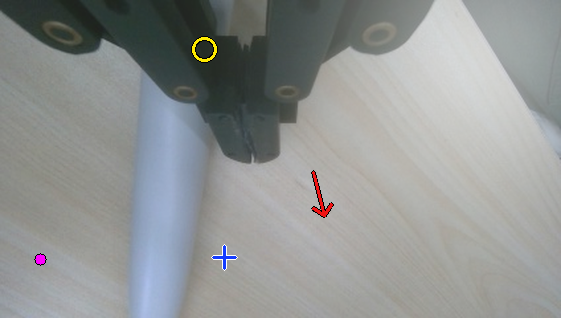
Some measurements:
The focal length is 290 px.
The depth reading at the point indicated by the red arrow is 13.6 centimeters.
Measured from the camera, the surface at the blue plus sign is 13.9 centimeters away.
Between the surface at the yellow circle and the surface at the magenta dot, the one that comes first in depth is the surface at the yellow circle.
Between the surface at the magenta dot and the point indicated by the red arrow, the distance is 13.3 centimeters.
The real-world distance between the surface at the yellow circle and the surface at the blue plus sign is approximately 10.3 centimeters.
